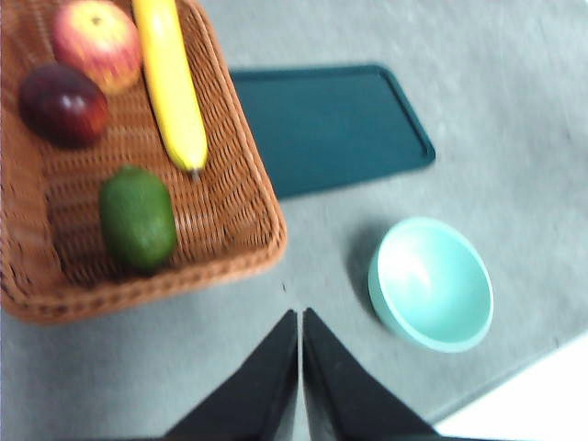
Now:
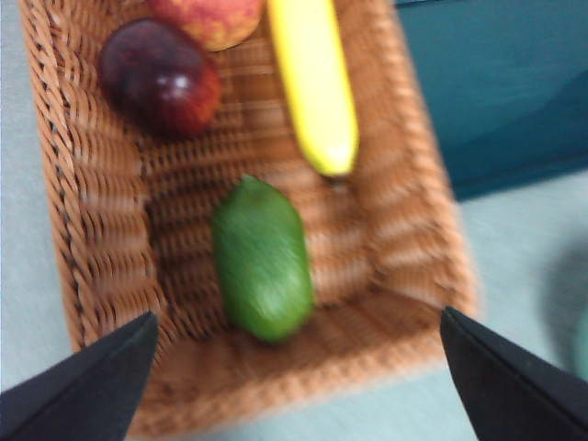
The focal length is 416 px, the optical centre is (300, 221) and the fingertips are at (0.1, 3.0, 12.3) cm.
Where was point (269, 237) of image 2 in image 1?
[142, 195]
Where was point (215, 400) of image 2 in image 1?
[99, 294]
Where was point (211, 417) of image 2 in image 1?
[95, 305]
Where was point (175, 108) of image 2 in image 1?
[75, 119]
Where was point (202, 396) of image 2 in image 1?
[89, 292]
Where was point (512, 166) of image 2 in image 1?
[323, 177]
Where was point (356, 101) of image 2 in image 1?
[205, 122]
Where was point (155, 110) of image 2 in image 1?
[60, 120]
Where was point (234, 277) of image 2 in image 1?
[116, 219]
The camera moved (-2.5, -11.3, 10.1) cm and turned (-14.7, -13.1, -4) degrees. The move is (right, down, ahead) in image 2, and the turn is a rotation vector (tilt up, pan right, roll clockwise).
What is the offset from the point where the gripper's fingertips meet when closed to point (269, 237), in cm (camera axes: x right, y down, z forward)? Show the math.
In image 1: (142, 195)
Lens distortion: small
With the camera's turn undone = (142, 195) rotated by (14.7, 13.1, 4) degrees = (245, 80)
Disparity in y = 80 − 237 = -157 px
Pixels from centre = 80 − 221 = -141 px
Depth = (focal length × move down − pixels from centre × move ahead) ÷ disparity = (416 × (-11.3) − (-141) × 10.1) ÷ (-157) = (-4700.8 − (-1424.1)) ÷ (-157) = -3276.7 ÷ (-157) = 20.9 cm
Right of the camera = (x − centre x) × depth ÷ focal length = (269 − 300) × 20.9 ÷ 416 = -1.6 cm
Down from the camera = (y − centre y) × depth ÷ focal length = (237 − 221) × 20.9 ÷ 416 = 0.8 cm
Offset = (right, down, depth) − fingertips = (-1.6, 0.8, 20.9) − (0.1, 3.0, 12.3) = (-1.7, -2.2, 8.6) cm
Between the fingers? no
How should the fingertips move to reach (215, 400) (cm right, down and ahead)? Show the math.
In image 1: (99, 294)
Lens distortion: small
With the camera's turn undone = (99, 294) rotated by (14.7, 13.1, 4) degrees = (207, 175)
Disparity in y = 175 − 400 = -225 px
Pixels from centre = 175 − 221 = -46 px
Depth = (focal length × move down − pixels from centre × move ahead) ÷ disparity = (416 × (-11.3) − (-46) × 10.1) ÷ (-225) = (-4700.8 − (-464.6)) ÷ (-225) = -4236.2 ÷ (-225) = 18.8 cm
Right of the camera = (x − centre x) × depth ÷ focal length = (215 − 300) × 18.8 ÷ 416 = -3.8 cm
Down from the camera = (y − centre y) × depth ÷ focal length = (400 − 221) × 18.8 ÷ 416 = 8.1 cm
Offset = (right, down, depth) − fingertips = (-3.8, 8.1, 18.8) − (0.1, 3.0, 12.3) = (-3.9, 5.1, 6.5) cm
Between the fingers? no
